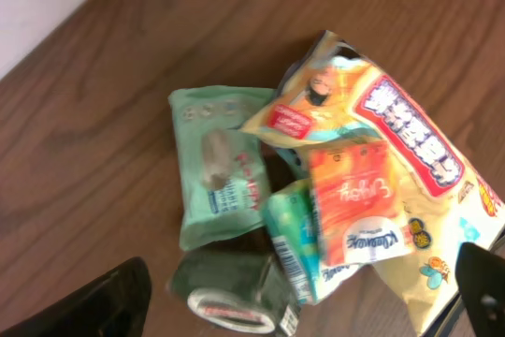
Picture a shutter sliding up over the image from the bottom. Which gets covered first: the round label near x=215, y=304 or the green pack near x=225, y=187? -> the round label
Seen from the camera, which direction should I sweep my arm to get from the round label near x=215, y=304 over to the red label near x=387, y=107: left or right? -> right
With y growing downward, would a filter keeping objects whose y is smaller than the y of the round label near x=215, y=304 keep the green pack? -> yes
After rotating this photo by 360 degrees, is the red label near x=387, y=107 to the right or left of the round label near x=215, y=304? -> right
